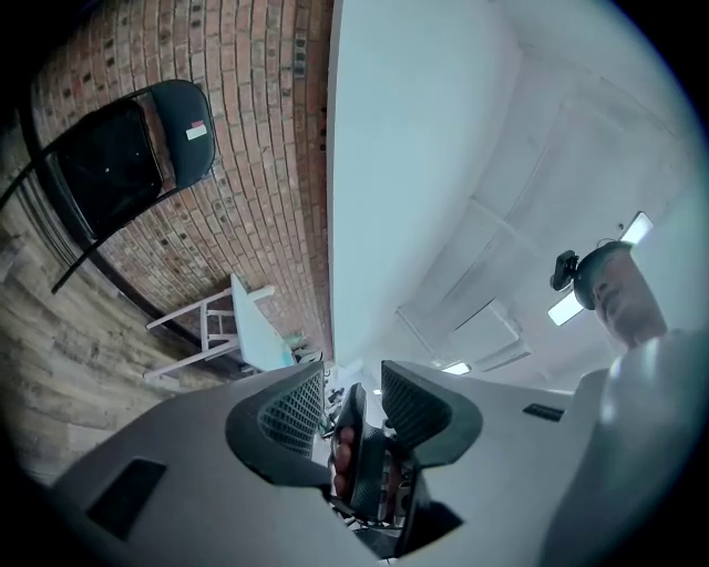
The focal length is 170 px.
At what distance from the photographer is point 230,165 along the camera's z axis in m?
0.548

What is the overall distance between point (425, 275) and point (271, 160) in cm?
257.0

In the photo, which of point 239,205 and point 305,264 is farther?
point 305,264

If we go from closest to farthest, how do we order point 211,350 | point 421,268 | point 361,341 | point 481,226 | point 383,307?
1. point 211,350
2. point 481,226
3. point 421,268
4. point 383,307
5. point 361,341

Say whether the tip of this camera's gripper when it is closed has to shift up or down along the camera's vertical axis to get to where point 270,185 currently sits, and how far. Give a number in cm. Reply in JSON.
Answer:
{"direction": "up", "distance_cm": 52.8}

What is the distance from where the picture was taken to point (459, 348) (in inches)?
81.08

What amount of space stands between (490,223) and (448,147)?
1091 millimetres

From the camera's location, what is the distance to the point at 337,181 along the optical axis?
75.7 cm

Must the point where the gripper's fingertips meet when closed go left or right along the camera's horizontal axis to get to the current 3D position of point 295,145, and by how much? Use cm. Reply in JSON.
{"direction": "left", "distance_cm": 28.1}

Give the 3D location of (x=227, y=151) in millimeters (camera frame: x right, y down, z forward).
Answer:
(-528, -546, 497)

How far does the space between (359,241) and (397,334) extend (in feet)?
10.476

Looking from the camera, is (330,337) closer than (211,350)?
No

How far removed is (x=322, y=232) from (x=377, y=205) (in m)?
0.404

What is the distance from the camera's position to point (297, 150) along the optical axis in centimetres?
65.8

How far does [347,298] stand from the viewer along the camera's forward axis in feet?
5.629

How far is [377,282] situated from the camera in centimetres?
182.8

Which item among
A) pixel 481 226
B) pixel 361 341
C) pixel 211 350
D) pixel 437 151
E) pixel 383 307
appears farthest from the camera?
pixel 361 341

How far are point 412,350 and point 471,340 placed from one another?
1827mm

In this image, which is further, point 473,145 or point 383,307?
point 383,307

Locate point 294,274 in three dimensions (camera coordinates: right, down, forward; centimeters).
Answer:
(-45.9, -5.3, 125.3)

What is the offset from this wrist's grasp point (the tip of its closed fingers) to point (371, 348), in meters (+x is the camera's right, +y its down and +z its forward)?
(0.479, 1.761, 4.202)

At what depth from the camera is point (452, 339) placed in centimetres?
211.7

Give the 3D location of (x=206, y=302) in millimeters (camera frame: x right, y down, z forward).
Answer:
(-877, 131, 811)

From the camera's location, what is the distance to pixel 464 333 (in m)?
1.914

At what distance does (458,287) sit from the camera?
7.453 feet

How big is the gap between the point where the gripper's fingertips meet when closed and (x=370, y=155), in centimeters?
92.7

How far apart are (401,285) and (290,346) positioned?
1.686m
